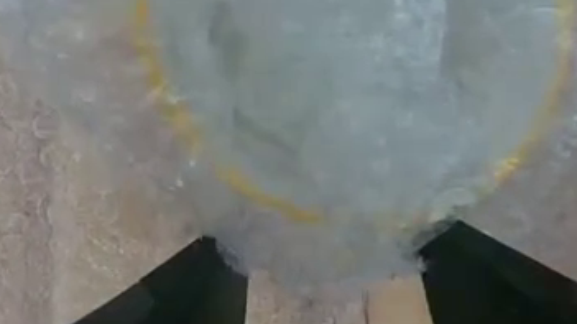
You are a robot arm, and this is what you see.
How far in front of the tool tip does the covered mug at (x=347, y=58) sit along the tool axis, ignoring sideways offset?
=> 2.6 centimeters
